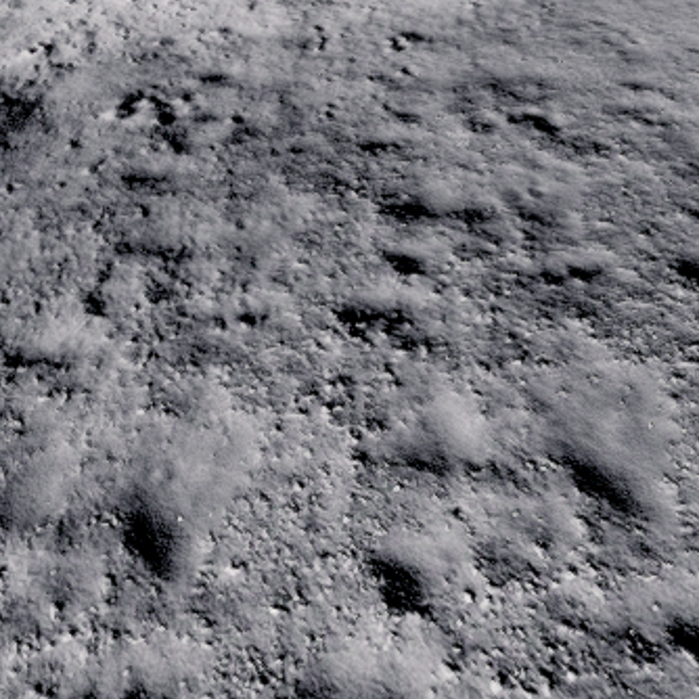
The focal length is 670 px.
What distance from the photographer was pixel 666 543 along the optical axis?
17.9ft

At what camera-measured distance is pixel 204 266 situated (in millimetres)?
9676

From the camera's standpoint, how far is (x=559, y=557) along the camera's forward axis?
18.6 feet

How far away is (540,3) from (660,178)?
7938mm

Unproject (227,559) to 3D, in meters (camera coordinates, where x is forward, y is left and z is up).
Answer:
(6.51, 0.98, -1.75)

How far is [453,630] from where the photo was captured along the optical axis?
5544mm

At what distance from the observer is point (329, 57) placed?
14197 millimetres

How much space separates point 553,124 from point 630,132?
130 cm

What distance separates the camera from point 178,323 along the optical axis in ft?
29.4

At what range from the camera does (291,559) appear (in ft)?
20.8

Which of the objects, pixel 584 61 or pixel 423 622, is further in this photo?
pixel 584 61

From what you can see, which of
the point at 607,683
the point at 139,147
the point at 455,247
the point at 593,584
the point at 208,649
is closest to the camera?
the point at 607,683

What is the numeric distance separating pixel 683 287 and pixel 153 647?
20.3 feet

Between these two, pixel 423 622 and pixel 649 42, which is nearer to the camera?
pixel 423 622

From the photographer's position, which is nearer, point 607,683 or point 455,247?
point 607,683

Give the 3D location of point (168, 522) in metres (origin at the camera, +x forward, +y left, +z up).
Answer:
(6.95, 1.58, -1.51)

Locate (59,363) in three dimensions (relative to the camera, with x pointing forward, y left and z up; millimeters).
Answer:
(8954, 3374, -56)

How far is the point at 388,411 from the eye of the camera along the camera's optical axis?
23.4 ft

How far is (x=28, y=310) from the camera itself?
9.88m

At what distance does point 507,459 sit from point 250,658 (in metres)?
2.60

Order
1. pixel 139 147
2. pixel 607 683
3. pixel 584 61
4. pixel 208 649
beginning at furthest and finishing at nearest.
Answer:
pixel 139 147 > pixel 584 61 > pixel 208 649 > pixel 607 683

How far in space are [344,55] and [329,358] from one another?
29.7 feet

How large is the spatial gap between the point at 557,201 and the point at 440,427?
13.0 ft
